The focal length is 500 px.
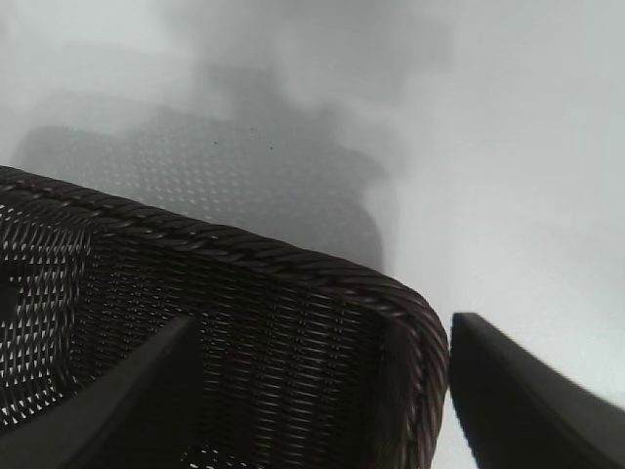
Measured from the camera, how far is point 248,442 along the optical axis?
0.32m

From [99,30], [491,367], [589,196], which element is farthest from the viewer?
[99,30]

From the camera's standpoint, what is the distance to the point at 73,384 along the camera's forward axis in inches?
13.82

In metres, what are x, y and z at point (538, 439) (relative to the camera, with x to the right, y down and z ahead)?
(0.035, 0.033, 0.079)

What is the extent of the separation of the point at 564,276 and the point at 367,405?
0.14 m

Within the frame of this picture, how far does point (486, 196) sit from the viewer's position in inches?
11.62

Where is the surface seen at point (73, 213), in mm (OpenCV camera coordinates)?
(-120, -6, 250)

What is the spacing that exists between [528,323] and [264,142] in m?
0.19

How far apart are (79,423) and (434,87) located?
0.911 feet

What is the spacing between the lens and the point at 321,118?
0.32 metres

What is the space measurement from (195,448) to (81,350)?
0.11 meters

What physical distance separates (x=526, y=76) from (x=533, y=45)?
0.061 ft

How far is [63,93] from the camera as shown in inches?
14.53

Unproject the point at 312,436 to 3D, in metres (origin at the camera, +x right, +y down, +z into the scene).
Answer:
(-0.002, 0.129, 0.309)

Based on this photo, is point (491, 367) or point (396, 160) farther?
point (396, 160)

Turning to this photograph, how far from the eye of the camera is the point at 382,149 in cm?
31.1

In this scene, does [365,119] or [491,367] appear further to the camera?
[365,119]

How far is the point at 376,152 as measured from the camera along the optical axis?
31.2 cm

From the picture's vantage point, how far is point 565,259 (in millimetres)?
283

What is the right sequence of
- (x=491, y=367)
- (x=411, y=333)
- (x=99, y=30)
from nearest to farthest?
(x=491, y=367)
(x=411, y=333)
(x=99, y=30)

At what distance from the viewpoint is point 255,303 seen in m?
0.32

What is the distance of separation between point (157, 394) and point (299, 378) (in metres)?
0.23

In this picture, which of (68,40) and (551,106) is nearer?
(551,106)
